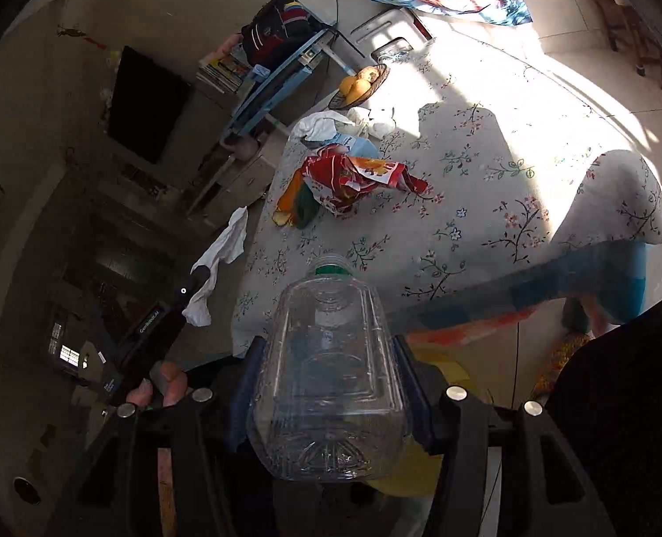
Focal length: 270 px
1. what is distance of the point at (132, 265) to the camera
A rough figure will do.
approx. 3.94 metres
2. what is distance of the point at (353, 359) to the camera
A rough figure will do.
approx. 0.09 metres
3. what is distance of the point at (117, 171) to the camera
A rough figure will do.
approx. 2.44 metres
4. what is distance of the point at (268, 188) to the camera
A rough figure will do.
approx. 1.79 metres
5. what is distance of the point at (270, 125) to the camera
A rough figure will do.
approx. 1.52 metres
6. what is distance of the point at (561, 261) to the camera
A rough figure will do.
approx. 0.15 metres
